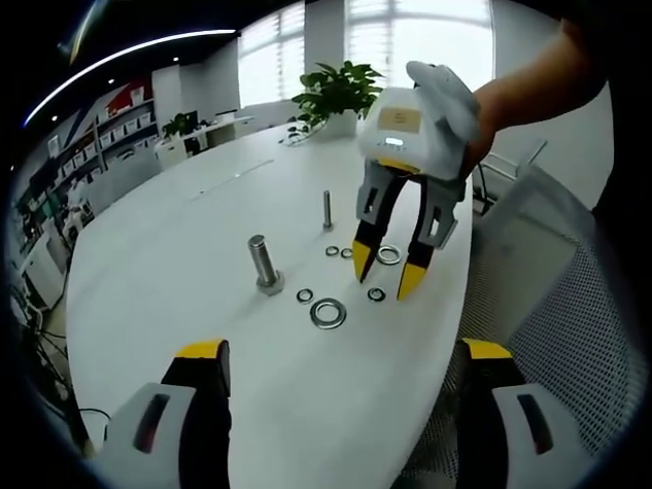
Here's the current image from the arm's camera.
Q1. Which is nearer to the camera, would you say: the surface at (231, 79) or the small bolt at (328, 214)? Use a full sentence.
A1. Of the surface at (231, 79) and the small bolt at (328, 214), the one in front from the camera's view is the small bolt at (328, 214).

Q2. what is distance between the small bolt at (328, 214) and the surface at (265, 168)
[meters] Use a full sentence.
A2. From the small bolt at (328, 214) to the surface at (265, 168) it is 0.375 meters.

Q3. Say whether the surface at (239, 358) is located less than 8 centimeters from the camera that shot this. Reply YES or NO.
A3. NO

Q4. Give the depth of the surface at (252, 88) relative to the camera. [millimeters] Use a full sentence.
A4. The surface at (252, 88) appears at a camera distance of 2849 millimeters.

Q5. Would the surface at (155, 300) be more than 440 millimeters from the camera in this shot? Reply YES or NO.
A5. NO

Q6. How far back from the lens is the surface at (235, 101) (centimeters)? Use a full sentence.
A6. The camera is separated from the surface at (235, 101) by 300.2 centimeters.

